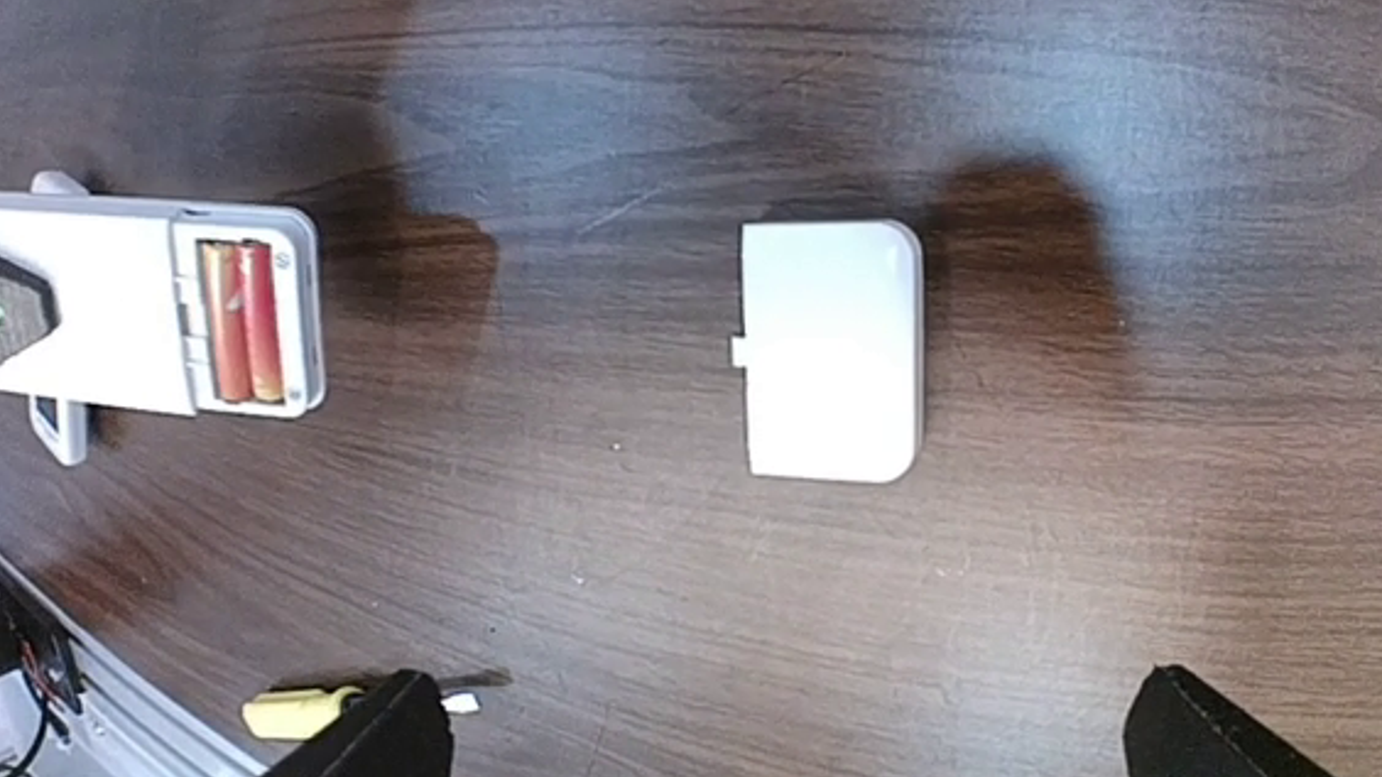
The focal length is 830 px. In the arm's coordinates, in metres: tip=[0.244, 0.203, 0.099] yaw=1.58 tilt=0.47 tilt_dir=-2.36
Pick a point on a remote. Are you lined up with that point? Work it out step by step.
Remote: at (116, 302)
Spot straight below the gripper: (923, 502)
Offset right in the image ≈ -0.180 m
Offset up in the image ≈ 0.049 m
Image right, in the arm's axes = (cos(yaw), sin(yaw)) = (cos(1.58), sin(1.58)) = (-0.009, 1.000)
Image up, in the arm's axes = (-sin(yaw), cos(yaw)) = (-1.000, -0.009)
Move = offset right · image right + offset up · image up = -0.180 · (-0.009, 1.000) + 0.049 · (-1.000, -0.009) = (-0.047, -0.180) m
Target = tip + move = (0.244, 0.203) + (-0.047, -0.180) = (0.197, 0.023) m
Distance to move = √((-0.047)² + (-0.180)²) = 0.186 m
Lined up (within 0.02 m)? 0.186 ≥ 0.02, so no
